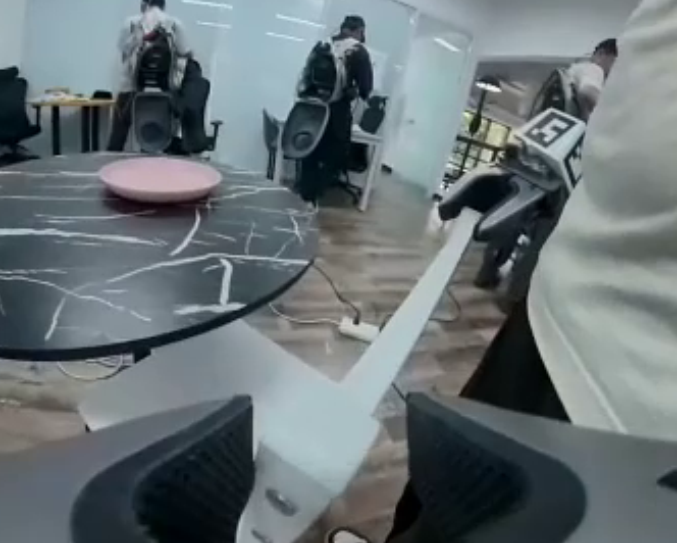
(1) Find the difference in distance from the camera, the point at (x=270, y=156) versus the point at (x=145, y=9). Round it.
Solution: 1.4 m
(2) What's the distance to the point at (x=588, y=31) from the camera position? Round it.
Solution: 2.1 m
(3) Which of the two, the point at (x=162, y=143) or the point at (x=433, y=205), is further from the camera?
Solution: The point at (x=433, y=205)
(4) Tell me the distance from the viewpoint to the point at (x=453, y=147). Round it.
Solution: 3.9 m
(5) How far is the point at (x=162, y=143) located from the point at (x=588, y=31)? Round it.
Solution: 4.2 m
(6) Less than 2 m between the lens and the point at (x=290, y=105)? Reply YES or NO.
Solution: NO
